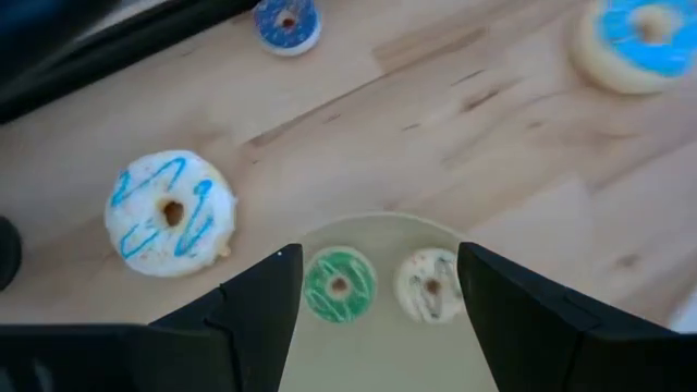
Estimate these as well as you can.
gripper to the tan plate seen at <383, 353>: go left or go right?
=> right
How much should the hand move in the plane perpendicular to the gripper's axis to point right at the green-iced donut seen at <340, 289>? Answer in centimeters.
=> 1.7 cm left / 7.7 cm down
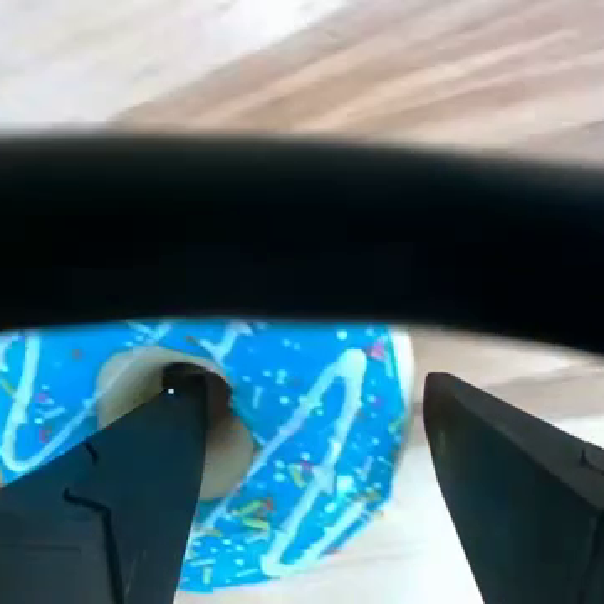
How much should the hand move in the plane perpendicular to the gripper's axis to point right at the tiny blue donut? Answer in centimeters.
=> 0.2 cm left / 1.2 cm up
